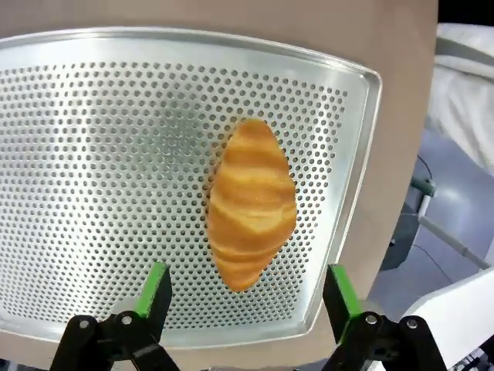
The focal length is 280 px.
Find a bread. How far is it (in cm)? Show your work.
Location: (252, 206)
Endpoints: (209, 205), (296, 205)
Apparent size = 296 - 209 = 87 px
Actual size ≈ 6.3 cm
Distance from the camera = focal length · actual size / apparent size = 280 · 6.3 / 87 = 20.3 cm
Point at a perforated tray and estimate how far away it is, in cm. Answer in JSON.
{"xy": [119, 117], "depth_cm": 18.6}
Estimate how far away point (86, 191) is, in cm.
19.8
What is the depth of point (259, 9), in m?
0.18
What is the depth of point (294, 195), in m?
0.20
